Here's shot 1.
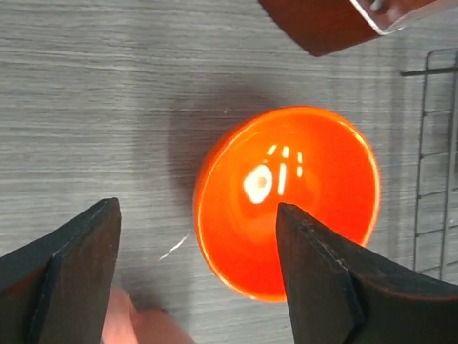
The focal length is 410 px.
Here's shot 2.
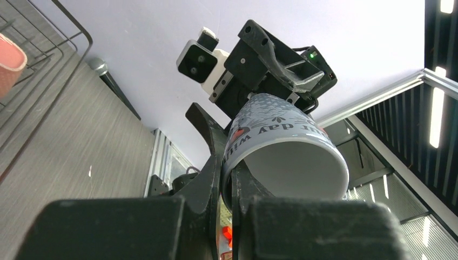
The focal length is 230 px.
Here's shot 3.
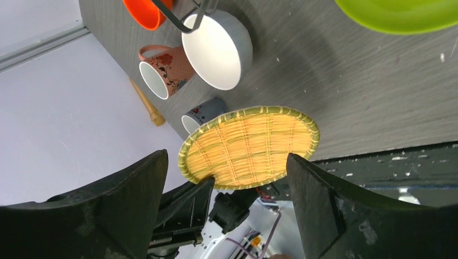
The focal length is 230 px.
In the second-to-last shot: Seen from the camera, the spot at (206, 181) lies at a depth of 97 mm.
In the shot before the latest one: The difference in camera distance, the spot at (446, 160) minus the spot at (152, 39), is 2282 mm.
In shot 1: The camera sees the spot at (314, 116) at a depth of 220 mm.
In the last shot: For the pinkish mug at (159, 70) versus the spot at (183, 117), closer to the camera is the pinkish mug at (159, 70).
